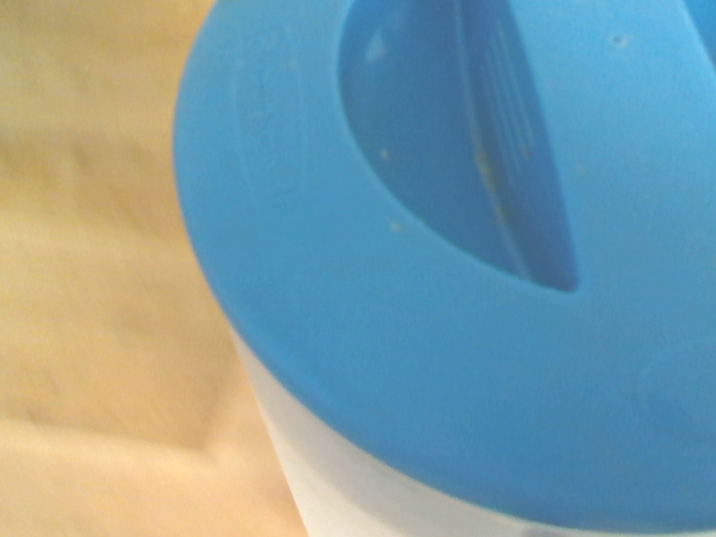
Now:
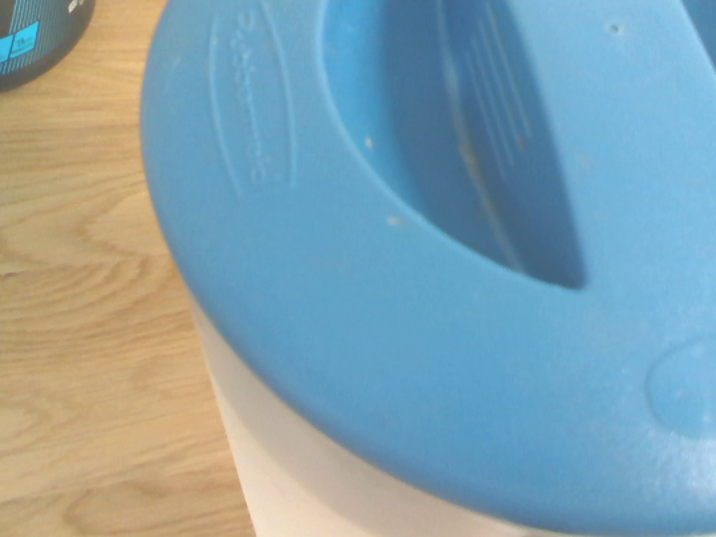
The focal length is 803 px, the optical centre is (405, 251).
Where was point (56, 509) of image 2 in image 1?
[61, 133]
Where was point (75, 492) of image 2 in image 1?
[77, 126]
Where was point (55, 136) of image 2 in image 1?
out of view
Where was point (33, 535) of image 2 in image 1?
[41, 144]
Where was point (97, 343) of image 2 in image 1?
[125, 30]
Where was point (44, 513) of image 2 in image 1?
[52, 133]
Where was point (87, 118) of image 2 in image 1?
out of view
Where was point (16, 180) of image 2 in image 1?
out of view
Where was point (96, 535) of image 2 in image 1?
[83, 158]
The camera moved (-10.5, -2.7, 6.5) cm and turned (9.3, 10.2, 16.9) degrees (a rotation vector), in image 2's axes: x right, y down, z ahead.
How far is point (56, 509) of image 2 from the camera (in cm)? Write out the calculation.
Same point in image 1: (61, 133)
Lens distortion: small
With the camera's turn undone = (61, 133) rotated by (-9.3, -10.2, -16.9) degrees = (-125, 395)
Disparity in x = -125 - 56 = -181 px
Pixels from centre = -125 - 405 = -530 px
Depth = (focal length * move right - pixels from centre * move ahead) / disparity = (803 * (-10.5) - (-530) * 6.5) / (-181) = (-8431.5 - (-3445)) / (-181) = -4986.5 / (-181) = 27.5 cm
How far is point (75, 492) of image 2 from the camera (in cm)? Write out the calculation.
Same point in image 1: (77, 126)
Lens distortion: small
With the camera's turn undone = (77, 126) rotated by (-9.3, -10.2, -16.9) degrees = (-108, 382)
Disparity in x = -108 - 75 = -183 px
Pixels from centre = -108 - 405 = -513 px
Depth = (focal length * move right - pixels from centre * move ahead) / disparity = (803 * (-10.5) - (-513) * 6.5) / (-183) = (-8431.5 - (-3334.5)) / (-183) = -5097 / (-183) = 27.9 cm
